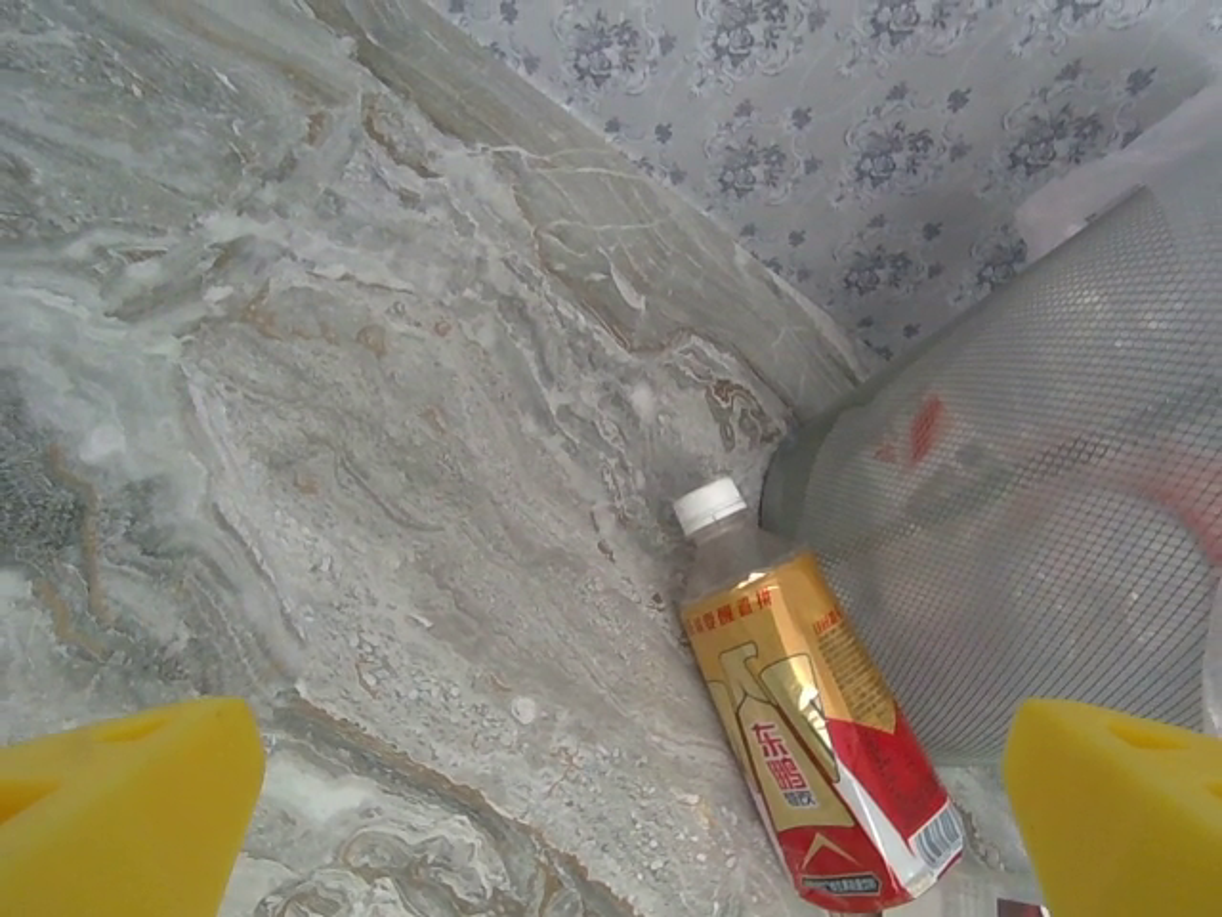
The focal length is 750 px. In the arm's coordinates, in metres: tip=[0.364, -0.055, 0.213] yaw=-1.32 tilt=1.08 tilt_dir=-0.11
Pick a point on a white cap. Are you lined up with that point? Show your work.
White cap: pixel (715, 501)
Spot straight below the gripper: (290, 829)
Error right in the picture ≈ 0.142 m
Error up in the picture ≈ 0.135 m
Picture right, in the arm's axes = (cos(yaw), sin(yaw)) = (cos(-1.32), sin(-1.32)) = (0.248, -0.969)
Picture up, in the arm's axes = (-sin(yaw), cos(yaw)) = (0.969, 0.248)
Move = error right · picture right + error up · picture up = 0.142 · (0.248, -0.969) + 0.135 · (0.969, 0.248) = (0.166, -0.104) m
Target = tip + move = (0.364, -0.055) + (0.166, -0.104) = (0.530, -0.159) m
Distance to move = √(0.166² + (-0.104)²) = 0.196 m
Lined up (within 0.02 m)? 0.196 ≥ 0.02, so no
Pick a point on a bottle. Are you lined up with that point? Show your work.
Bottle: pixel (860, 816)
Spot straight below the gripper: (290, 829)
Error right in the picture ≈ 0.198 m
Error up in the picture ≈ 0.009 m
Picture right, in the arm's axes = (cos(yaw), sin(yaw)) = (cos(-1.32), sin(-1.32)) = (0.248, -0.969)
Picture up, in the arm's axes = (-sin(yaw), cos(yaw)) = (0.969, 0.248)
Move = error right · picture right + error up · picture up = 0.198 · (0.248, -0.969) + 0.009 · (0.969, 0.248) = (0.058, -0.190) m
Target = tip + move = (0.364, -0.055) + (0.058, -0.190) = (0.422, -0.245) m
Distance to move = √(0.058² + (-0.190)²) = 0.199 m
Lined up (within 0.02 m)? 0.199 ≥ 0.02, so no
